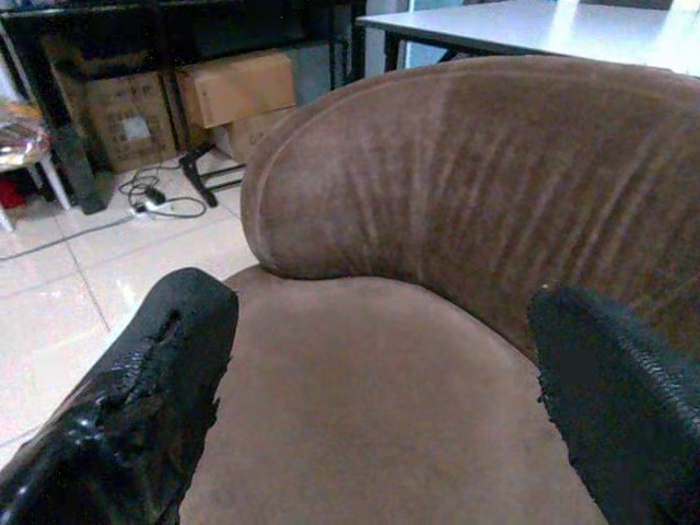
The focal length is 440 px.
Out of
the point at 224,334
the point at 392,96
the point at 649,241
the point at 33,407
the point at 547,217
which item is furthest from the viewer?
the point at 33,407

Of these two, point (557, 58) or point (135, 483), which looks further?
point (557, 58)

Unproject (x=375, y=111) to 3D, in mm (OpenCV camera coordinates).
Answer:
(39, -234, 707)

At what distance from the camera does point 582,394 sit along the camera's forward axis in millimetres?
85

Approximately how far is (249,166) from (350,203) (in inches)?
7.11

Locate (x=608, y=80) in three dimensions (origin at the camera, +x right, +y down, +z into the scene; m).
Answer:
(0.335, -0.232, 0.578)

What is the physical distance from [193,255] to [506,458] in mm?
1232

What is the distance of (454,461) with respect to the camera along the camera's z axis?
0.49 m

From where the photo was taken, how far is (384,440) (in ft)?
1.66

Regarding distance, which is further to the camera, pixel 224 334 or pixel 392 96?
pixel 392 96

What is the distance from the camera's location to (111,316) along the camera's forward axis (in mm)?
1253

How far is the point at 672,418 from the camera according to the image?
0.210 feet

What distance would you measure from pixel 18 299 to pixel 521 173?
1.43 meters

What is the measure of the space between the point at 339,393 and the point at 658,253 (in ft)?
1.31

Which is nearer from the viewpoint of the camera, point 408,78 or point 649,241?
point 649,241

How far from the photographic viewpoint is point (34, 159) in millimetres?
1522

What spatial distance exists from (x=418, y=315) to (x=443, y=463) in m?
0.25

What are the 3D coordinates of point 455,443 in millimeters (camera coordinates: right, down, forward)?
(119, 212, 510)

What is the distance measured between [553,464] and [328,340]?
315 mm

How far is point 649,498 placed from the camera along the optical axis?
6.8 cm

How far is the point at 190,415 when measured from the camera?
0.244ft

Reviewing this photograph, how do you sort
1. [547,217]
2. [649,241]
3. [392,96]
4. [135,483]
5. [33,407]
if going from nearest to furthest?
[135,483] → [649,241] → [547,217] → [392,96] → [33,407]

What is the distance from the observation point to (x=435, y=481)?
0.47m
